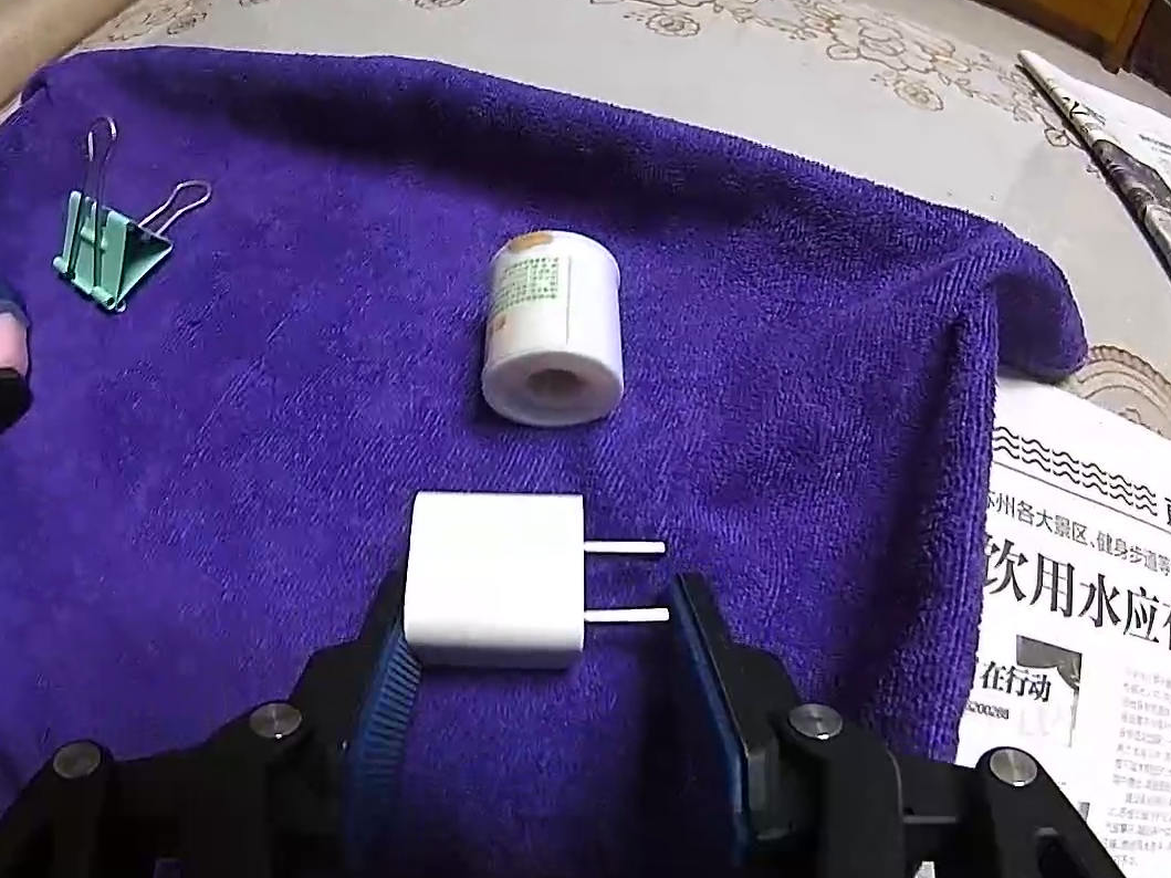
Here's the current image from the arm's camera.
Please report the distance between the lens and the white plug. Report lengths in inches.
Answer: 4.1
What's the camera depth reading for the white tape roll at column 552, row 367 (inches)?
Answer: 5.1
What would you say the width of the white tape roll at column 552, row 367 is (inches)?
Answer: 1.0
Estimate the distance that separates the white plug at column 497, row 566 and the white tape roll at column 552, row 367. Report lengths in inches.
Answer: 1.6
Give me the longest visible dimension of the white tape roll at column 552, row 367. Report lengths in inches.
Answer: 1.6
